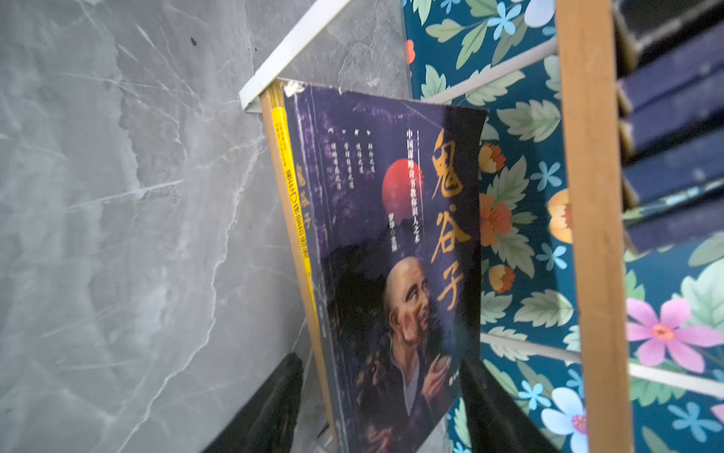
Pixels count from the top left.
How far off are the gripper fingertips from the glossy dark old-man portrait paperback at (391, 236)? 0.074 meters.
